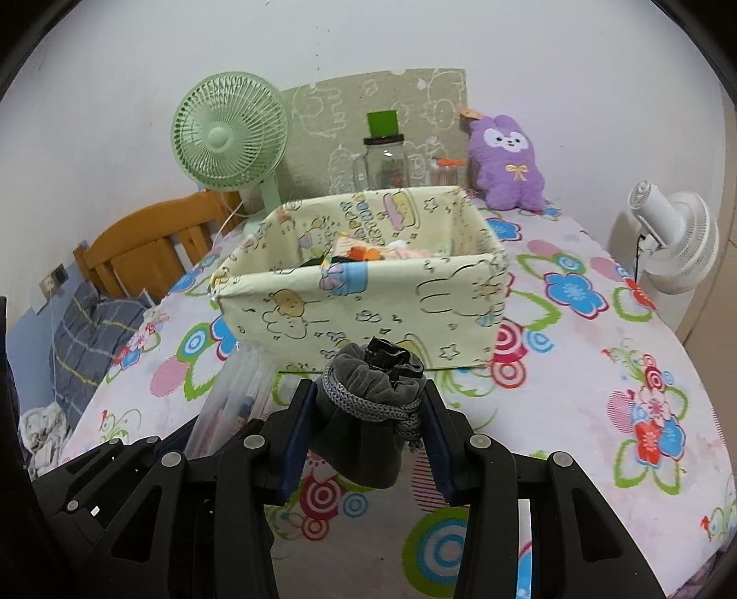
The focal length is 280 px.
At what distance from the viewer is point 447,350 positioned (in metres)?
0.191

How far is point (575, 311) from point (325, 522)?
0.283 m

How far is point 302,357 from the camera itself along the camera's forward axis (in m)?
0.209

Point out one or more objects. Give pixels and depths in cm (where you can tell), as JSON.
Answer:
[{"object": "clear pouch", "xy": [235, 396]}, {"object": "white fan", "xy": [677, 240]}, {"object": "box", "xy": [369, 304], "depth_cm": 17.1}, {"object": "grey drawstring pouch", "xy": [369, 406], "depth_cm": 9.3}]

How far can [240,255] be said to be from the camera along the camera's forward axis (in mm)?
209

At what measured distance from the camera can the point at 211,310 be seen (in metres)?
0.333

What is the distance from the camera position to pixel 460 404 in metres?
0.185

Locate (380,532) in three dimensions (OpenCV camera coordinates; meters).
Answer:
(0.008, 0.123, 0.127)

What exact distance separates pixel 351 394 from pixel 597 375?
0.209 meters

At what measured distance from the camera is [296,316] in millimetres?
182

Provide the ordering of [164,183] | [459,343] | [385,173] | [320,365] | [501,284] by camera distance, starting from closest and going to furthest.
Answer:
[501,284] < [459,343] < [320,365] < [385,173] < [164,183]

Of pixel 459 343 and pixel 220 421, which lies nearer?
pixel 220 421

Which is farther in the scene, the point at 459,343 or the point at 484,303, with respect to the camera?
the point at 459,343

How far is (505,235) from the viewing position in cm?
36.5

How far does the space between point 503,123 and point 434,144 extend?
159mm

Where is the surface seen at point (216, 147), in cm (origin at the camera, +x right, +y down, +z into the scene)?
(-23.4, -26.2, 34.0)

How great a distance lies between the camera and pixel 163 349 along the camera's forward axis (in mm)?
285

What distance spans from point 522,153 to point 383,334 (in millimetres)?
468
